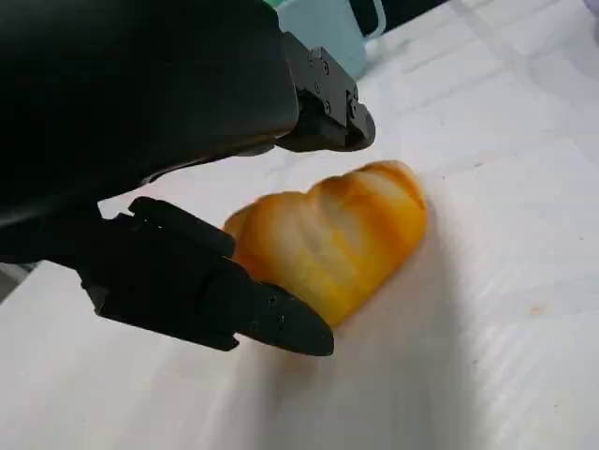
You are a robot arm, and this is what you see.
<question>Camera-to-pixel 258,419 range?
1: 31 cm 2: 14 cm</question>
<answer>2</answer>
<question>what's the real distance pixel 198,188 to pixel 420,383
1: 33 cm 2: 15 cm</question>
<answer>1</answer>
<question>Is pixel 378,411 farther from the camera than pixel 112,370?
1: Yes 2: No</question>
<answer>2</answer>
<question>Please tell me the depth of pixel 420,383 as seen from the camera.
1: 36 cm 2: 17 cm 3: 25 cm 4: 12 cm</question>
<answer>4</answer>
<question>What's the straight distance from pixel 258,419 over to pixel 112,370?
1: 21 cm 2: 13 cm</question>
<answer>2</answer>
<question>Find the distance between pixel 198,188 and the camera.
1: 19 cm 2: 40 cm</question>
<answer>2</answer>
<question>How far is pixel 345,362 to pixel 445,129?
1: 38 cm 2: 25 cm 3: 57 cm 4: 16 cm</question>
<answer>4</answer>
